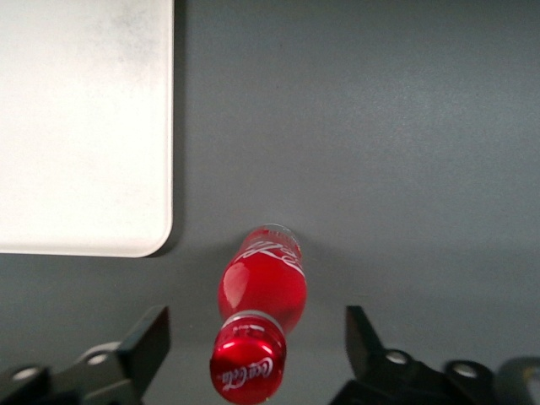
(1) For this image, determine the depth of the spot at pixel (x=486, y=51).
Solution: 0.273 metres
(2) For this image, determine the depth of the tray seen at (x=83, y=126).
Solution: 0.282 metres
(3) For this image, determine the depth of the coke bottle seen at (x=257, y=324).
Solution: 0.122 metres
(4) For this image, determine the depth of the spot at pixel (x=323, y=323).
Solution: 0.289 metres
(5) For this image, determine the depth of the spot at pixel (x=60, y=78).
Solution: 0.280 metres
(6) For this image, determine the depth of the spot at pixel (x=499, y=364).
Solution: 0.288 metres
